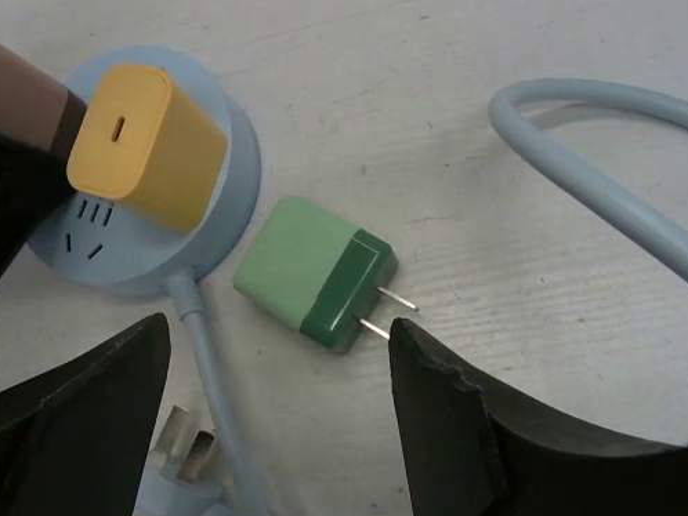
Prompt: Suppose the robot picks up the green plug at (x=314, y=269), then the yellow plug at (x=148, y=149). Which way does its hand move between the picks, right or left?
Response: left

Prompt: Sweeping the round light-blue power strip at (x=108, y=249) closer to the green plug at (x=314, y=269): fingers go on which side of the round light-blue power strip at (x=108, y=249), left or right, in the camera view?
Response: left

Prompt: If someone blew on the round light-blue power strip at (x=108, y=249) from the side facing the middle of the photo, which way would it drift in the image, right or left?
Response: left

